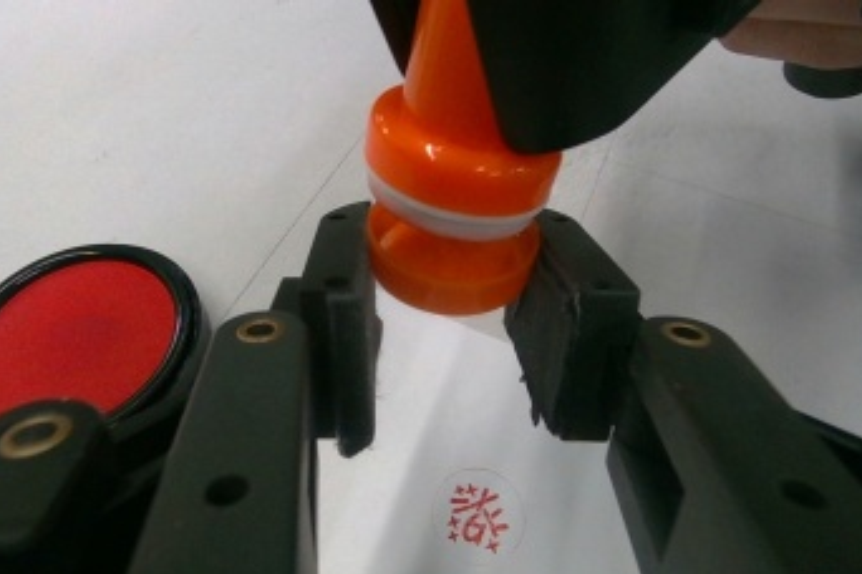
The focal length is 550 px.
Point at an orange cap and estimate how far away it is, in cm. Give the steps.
Location: (459, 190)
Endpoints: (368, 136), (552, 180)
Size in the image = √((552 - 368)² + (180 - 136)²) = 189 px
True size ≈ 2.7 cm
Distance = focal length × true size / size in the image = 550 × 2.7 / 189 = 7.9 cm
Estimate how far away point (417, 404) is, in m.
0.155
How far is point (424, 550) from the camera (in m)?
0.134
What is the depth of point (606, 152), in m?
0.214
